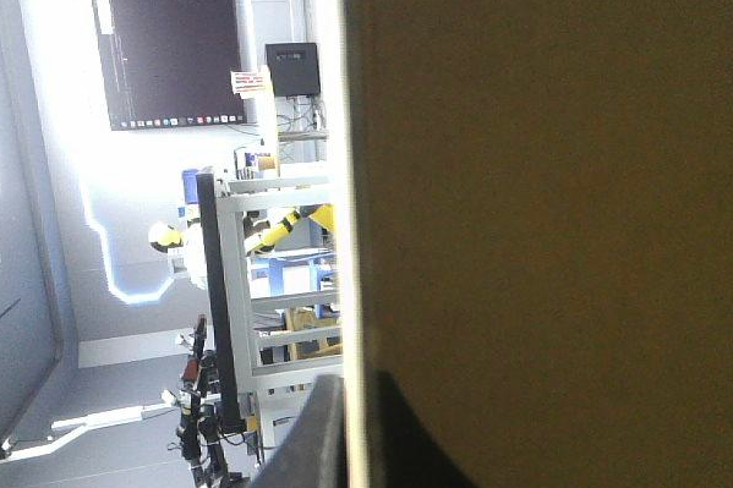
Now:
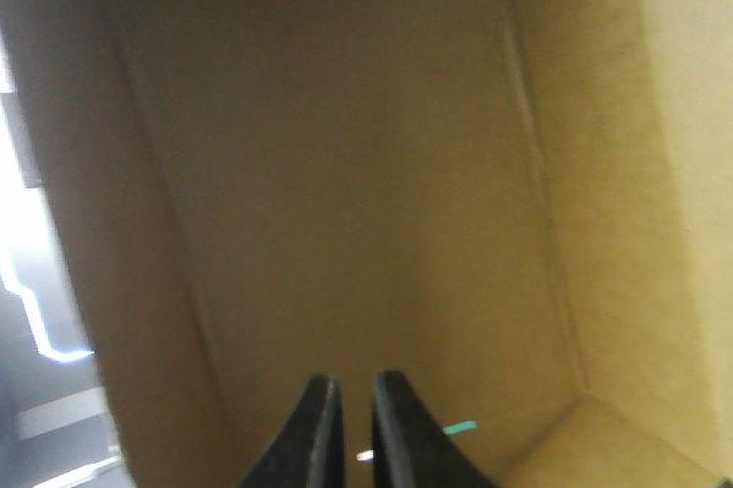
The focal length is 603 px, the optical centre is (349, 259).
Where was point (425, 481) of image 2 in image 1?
on the gripper
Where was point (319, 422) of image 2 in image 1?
on the gripper
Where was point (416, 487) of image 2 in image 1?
on the gripper
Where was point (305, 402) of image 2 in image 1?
on the gripper
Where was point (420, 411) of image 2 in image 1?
on the gripper
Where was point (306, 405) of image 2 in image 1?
on the gripper
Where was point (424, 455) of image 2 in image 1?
on the gripper
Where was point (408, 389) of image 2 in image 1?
on the gripper
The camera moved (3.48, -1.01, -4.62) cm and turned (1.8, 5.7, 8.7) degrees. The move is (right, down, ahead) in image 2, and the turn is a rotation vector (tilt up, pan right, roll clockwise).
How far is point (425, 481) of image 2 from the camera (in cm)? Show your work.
Match in image 1: it moves with the camera, so can't triangulate
Depth by eye ≈ 7.8 cm
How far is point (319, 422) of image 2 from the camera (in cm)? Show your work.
Match in image 1: it moves with the camera, so can't triangulate
Depth by eye ≈ 9.5 cm
